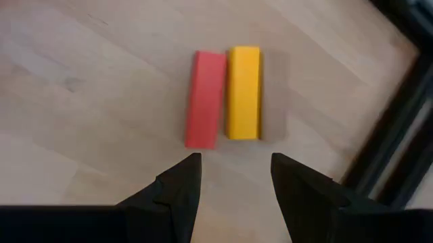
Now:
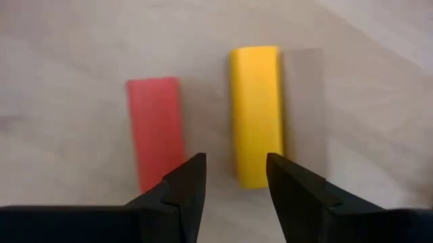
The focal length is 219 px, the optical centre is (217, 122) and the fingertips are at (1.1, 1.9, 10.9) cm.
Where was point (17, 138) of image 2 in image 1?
[73, 93]
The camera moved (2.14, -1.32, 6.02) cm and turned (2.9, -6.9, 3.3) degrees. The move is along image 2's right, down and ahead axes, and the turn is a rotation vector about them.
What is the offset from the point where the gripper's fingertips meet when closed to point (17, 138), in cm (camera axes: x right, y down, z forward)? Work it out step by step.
Match in image 1: (73, 93)
Lens distortion: small
With the camera's turn undone = (73, 93) rotated by (-2.9, 6.9, -3.3) degrees = (108, 113)
Shift in x = 108 - 17 = 91 px
Pixels from centre = 108 - 217 = -109 px
Depth = (focal length * move right - pixels from centre * move ahead) / shift = (219 * 2.14 - (-109) * 6.02) / 91 = (468.66 - (-656.18)) / 91 = 1124.84 / 91 = 12.4 cm
Right of the camera ≈ -11.5 cm
Down from the camera ≈ 0.9 cm
Offset = (right, down, depth) - fingertips = (-11.5, 0.9, 12.4) - (1.1, 1.9, 10.9) = (-12.6, -1.0, 1.5) cm
Between the fingers? no
